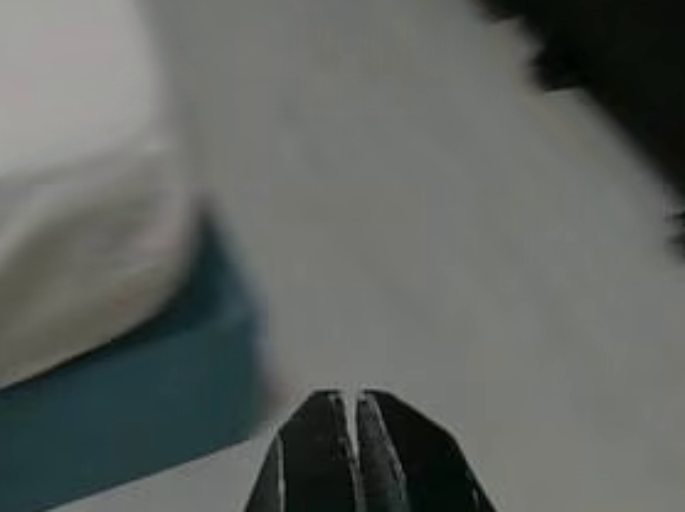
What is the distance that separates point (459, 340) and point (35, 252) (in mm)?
484

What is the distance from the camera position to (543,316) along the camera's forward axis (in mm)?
975

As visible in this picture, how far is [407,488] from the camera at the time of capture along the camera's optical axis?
84 millimetres

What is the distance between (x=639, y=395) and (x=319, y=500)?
89.1 cm

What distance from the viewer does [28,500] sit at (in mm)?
795

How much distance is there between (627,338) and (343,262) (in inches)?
10.85

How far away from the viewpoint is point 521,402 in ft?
2.986

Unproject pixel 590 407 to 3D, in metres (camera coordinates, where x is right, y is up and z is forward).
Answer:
(0.219, -0.136, 0.915)

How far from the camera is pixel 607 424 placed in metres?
0.905

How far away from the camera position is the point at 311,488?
87mm

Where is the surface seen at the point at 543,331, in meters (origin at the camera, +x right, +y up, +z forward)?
(0.187, -0.071, 0.964)

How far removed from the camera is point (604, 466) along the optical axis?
87.9 cm

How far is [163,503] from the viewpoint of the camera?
828 millimetres

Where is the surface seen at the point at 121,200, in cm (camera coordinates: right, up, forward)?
(-12.5, 3.1, 56.9)

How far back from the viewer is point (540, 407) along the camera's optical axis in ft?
2.981
